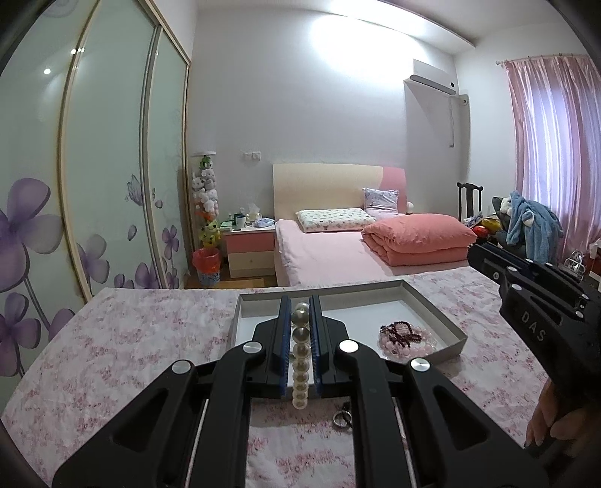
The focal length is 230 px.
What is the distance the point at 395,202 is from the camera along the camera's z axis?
234.7cm

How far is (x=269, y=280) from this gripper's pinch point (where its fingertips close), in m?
2.008

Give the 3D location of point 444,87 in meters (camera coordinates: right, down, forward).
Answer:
(1.906, -2.064, 2.074)

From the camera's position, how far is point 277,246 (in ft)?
6.388

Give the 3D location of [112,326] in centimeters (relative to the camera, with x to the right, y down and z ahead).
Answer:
(-35.7, 15.7, 31.2)

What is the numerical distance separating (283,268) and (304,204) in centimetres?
99.6

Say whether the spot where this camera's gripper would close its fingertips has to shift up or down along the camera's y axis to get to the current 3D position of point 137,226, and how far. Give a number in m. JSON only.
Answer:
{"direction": "up", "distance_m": 0.145}

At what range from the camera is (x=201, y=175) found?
1.932m

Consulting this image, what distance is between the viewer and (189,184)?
2.037m

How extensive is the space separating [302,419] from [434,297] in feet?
1.228

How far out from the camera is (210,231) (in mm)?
2072

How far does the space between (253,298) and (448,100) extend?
3.555m

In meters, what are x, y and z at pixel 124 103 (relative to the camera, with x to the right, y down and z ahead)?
(-1.019, -0.820, 0.866)

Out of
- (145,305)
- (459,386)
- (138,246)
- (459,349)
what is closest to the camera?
(459,386)

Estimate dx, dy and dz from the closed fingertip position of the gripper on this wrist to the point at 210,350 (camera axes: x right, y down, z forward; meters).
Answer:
(-0.134, 0.125, 0.172)

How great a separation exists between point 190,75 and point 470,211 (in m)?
3.523

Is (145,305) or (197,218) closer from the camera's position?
(145,305)

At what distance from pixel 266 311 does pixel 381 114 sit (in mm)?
2624

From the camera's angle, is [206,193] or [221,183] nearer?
[206,193]

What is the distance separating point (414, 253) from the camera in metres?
1.282

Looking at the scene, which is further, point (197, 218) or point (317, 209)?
point (317, 209)

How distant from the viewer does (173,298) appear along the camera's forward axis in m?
0.433

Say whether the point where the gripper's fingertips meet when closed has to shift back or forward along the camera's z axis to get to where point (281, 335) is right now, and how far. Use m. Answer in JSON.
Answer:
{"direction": "back", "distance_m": 0.042}

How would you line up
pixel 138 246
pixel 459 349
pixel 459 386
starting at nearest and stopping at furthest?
1. pixel 459 386
2. pixel 459 349
3. pixel 138 246

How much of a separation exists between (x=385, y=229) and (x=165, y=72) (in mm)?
2097

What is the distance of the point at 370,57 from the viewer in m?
1.991

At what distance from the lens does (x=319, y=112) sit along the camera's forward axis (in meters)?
2.135
